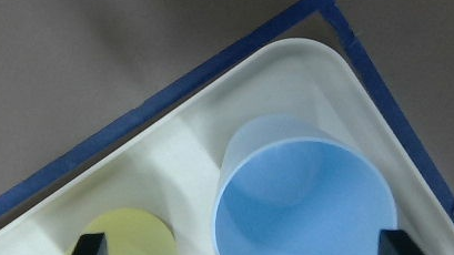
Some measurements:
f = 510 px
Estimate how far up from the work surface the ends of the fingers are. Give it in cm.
Approx. 13.3 cm

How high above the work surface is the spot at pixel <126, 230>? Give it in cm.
Approx. 3.8 cm

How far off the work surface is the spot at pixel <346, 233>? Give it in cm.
Approx. 5.5 cm

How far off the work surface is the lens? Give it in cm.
Approx. 28.4 cm

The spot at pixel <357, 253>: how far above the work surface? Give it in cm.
Approx. 6.9 cm

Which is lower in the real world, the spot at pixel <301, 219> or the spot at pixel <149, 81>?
The spot at pixel <149, 81>

